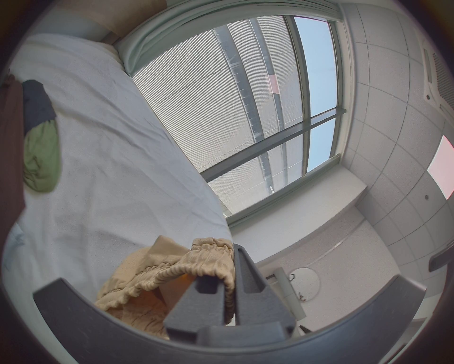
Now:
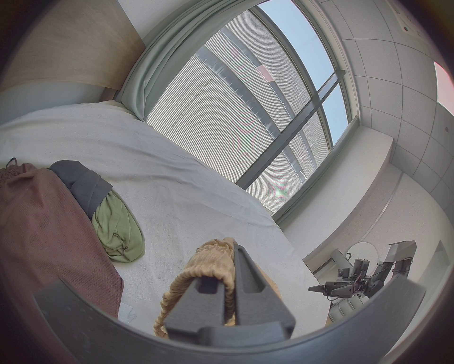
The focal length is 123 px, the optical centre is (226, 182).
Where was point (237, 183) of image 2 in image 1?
[202, 173]
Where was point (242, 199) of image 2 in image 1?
[198, 189]
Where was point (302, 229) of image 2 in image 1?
[252, 239]
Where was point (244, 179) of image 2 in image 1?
[210, 171]
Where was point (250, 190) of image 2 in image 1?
[213, 184]
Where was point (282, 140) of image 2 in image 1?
[260, 147]
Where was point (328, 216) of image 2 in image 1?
[281, 233]
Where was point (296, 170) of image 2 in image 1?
[264, 181]
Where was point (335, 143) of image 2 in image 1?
[309, 170]
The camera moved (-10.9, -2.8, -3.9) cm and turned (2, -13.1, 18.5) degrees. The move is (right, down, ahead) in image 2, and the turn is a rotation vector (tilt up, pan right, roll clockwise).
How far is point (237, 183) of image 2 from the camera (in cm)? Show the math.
Same point in image 1: (202, 173)
Lens distortion: small
With the camera's turn undone = (202, 173) rotated by (-2, 13.1, -18.5) degrees = (229, 181)
Parallax in x = 229 - 237 = -8 px, too small to triangulate
Depth: about 164.1 cm
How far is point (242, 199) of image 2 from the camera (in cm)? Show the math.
Same point in image 1: (198, 189)
Lens distortion: small
With the camera's turn undone = (198, 189) rotated by (-2, 13.1, -18.5) degrees = (230, 197)
Parallax in x = 230 - 242 = -12 px
Pixels from centre = 230 - 226 = 4 px
Depth = (focal length * move right - pixels from centre * move ahead) / parallax = (123 * (-10.9) - 4 * (-3.9)) / (-12) = (-1340.7 - (-15.6)) / (-12) = -1325.1 / (-12) = 110.4 cm
